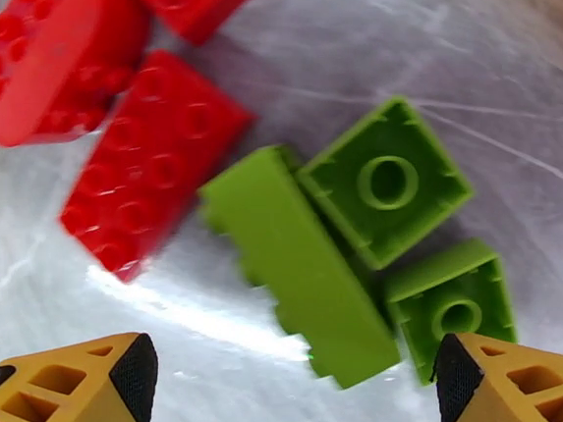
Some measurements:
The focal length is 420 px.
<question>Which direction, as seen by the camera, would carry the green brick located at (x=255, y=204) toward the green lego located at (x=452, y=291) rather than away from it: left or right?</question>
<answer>right</answer>
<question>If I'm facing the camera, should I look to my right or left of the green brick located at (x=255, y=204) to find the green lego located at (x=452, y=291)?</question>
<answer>left</answer>
